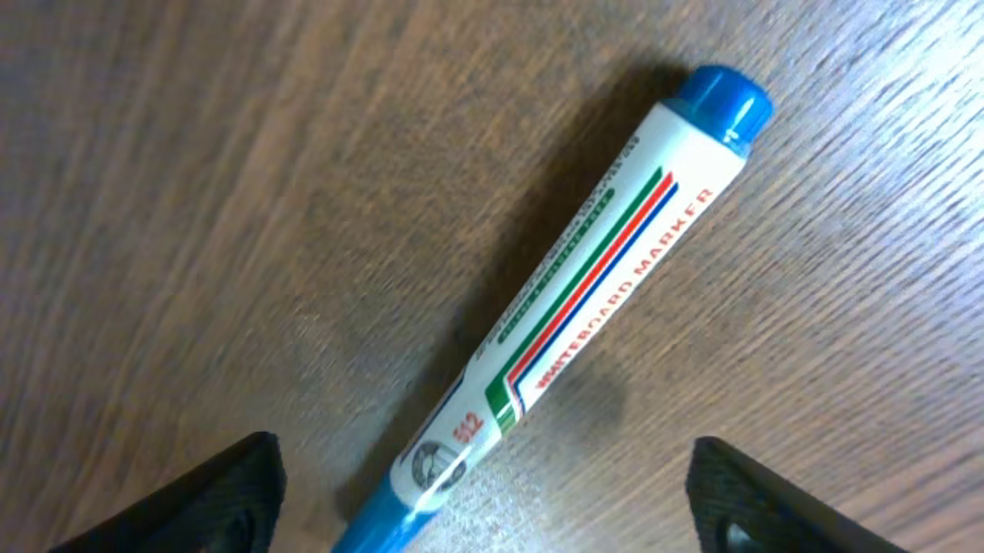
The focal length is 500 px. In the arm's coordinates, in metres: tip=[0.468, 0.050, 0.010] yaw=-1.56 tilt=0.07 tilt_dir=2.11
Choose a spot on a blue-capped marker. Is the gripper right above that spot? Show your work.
Blue-capped marker: at (678, 163)
Where the gripper would land: (487, 444)
Offset right in the image ≈ 0.027 m
Offset up in the image ≈ 0.057 m
Image right, in the arm's axes = (cos(yaw), sin(yaw)) = (cos(-1.56), sin(-1.56)) = (0.011, -1.000)
Image up, in the arm's axes = (-sin(yaw), cos(yaw)) = (1.000, 0.011)
Move = offset right × image right + offset up × image up = 0.027 × (0.011, -1.000) + 0.057 × (1.000, 0.011) = (0.057, -0.026) m
Goal = tip + move = (0.468, 0.050) + (0.057, -0.026) = (0.525, 0.024) m
Distance to move = √(0.057² + (-0.026)²) = 0.063 m
Lined up (within 0.02 m)? 0.063 ≥ 0.02, so no
